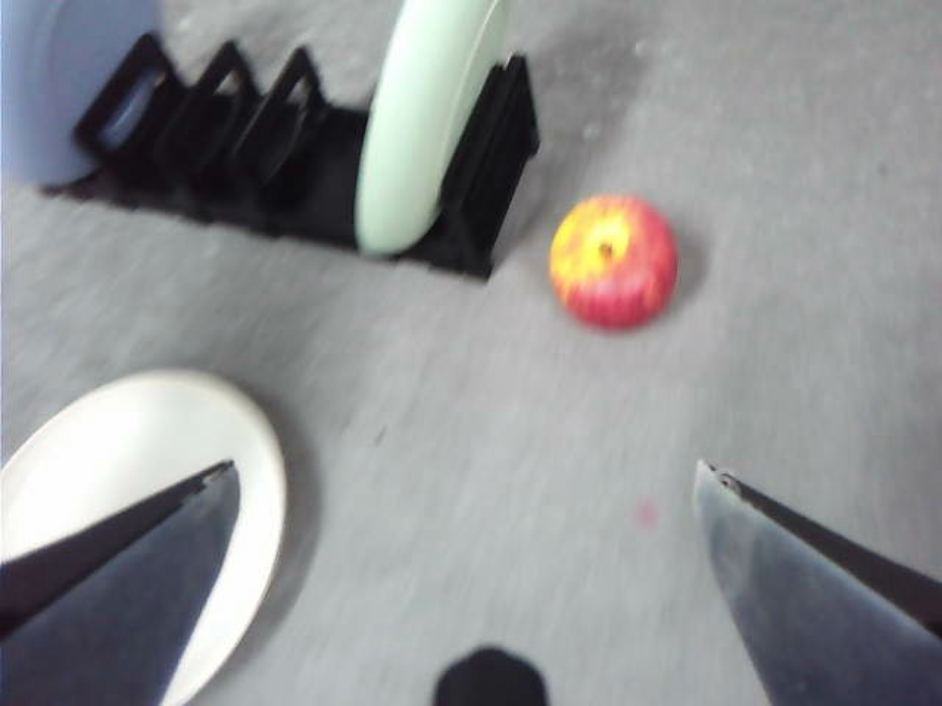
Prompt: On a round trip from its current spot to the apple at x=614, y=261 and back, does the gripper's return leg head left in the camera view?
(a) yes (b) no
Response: (a)

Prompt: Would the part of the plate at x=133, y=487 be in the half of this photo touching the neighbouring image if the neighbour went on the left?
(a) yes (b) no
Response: (a)

